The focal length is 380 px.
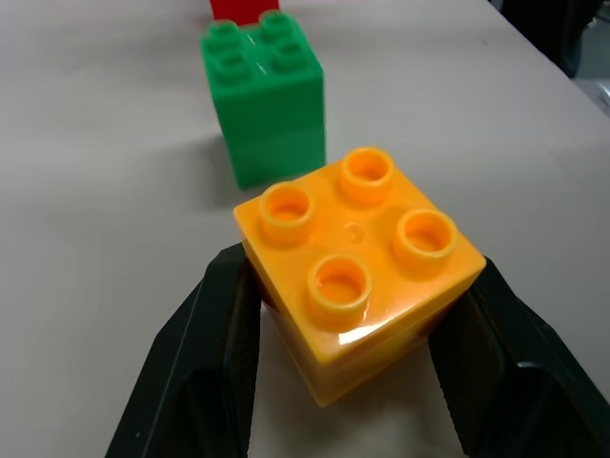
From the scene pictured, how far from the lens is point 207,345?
2.44 inches

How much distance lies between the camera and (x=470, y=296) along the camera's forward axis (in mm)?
74

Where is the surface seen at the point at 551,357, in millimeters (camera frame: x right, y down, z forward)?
(40, 21, 60)

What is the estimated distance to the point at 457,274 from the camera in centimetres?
6.8

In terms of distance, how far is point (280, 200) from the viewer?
7.6 centimetres

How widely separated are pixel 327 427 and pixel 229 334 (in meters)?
0.04

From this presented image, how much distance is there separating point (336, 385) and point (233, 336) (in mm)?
27

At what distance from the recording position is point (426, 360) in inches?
3.45

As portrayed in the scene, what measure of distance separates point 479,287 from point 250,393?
0.05 m

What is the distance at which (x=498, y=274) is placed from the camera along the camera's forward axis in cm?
7.7

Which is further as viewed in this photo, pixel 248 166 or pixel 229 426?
pixel 248 166

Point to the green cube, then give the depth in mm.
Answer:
(267, 96), 101 mm

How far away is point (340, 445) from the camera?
0.262 ft

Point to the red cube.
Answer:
[242, 7]

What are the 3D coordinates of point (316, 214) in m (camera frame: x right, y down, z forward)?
(0.002, -0.003, 0.077)

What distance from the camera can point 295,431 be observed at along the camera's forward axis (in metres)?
0.08

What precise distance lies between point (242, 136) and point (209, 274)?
1.85 inches

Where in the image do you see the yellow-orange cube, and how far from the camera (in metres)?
[358, 267], 0.065 metres

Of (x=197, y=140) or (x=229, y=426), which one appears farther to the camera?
(x=197, y=140)

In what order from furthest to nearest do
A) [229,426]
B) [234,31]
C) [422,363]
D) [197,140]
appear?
1. [197,140]
2. [234,31]
3. [422,363]
4. [229,426]
